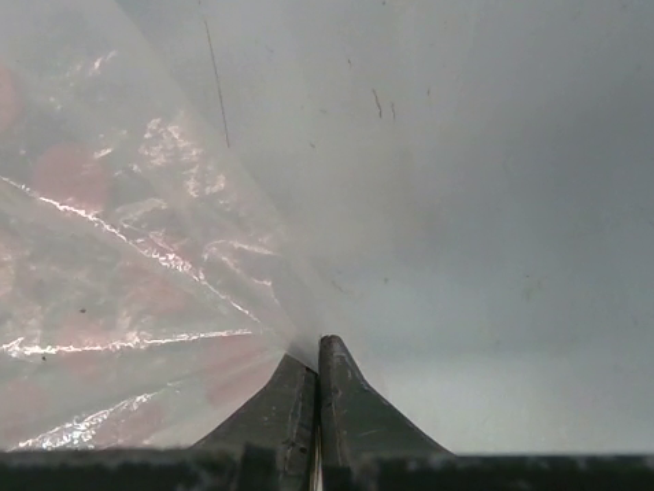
Operator: How far is the point at 387,338 from me, looking through this camera?
Robot: 0.193 m
Operator: Which one is deeper in the image, the point at 128,333 or the point at 424,417?
Robot: the point at 128,333
Operator: depth of the point at 403,255
Robot: 0.189 m
Operator: For this image, determine the depth of the point at 453,107.
Robot: 0.178 m
Operator: What distance is the point at 455,174 from the camera at?
Robot: 0.178 m
Operator: For this image, determine the depth of the point at 270,273.
Robot: 0.199 m
Operator: Estimate, in the real 3D scene, the distance from the point at 270,273 to the point at 453,107.
Robot: 0.079 m
